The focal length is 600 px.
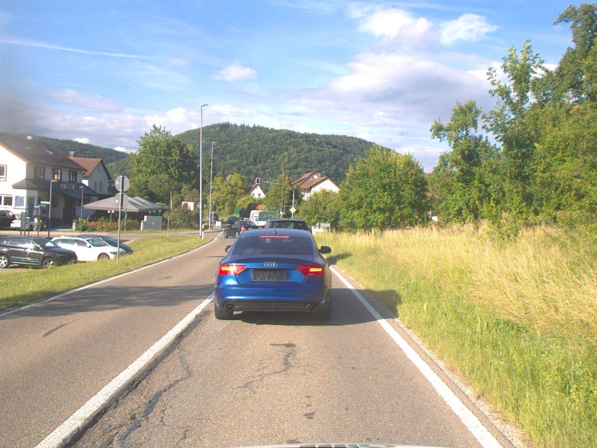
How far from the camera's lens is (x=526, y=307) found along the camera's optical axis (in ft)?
29.3

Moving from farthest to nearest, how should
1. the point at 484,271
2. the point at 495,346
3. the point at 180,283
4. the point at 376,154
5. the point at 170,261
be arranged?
1. the point at 376,154
2. the point at 170,261
3. the point at 180,283
4. the point at 484,271
5. the point at 495,346

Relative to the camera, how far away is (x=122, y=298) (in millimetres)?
11783

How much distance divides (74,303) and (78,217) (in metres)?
70.4

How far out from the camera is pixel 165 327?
8742mm

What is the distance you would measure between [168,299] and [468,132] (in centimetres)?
2883

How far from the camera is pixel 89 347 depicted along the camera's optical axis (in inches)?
287

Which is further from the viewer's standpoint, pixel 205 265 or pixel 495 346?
pixel 205 265

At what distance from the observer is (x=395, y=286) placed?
1308 centimetres

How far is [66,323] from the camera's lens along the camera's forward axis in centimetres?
905

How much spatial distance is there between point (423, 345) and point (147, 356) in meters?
3.40

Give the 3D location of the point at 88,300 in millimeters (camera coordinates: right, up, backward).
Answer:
(-4007, -1400, -11656)

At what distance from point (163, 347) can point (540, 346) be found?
4330mm

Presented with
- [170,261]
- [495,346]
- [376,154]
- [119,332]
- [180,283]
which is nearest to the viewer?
[495,346]

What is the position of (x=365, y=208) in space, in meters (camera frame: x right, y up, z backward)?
(4.62, 1.04, -41.45)

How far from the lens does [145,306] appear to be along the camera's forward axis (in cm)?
1077

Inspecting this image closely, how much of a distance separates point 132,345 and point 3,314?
12.0ft

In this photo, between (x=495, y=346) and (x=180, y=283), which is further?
(x=180, y=283)

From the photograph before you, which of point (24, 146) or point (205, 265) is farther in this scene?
point (24, 146)

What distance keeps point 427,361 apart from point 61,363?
3983 millimetres

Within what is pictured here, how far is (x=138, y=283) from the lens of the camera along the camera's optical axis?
14663 mm

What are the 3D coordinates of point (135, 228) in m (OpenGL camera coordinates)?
(-17.96, -0.45, -67.01)

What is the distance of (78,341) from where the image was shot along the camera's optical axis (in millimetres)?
7672
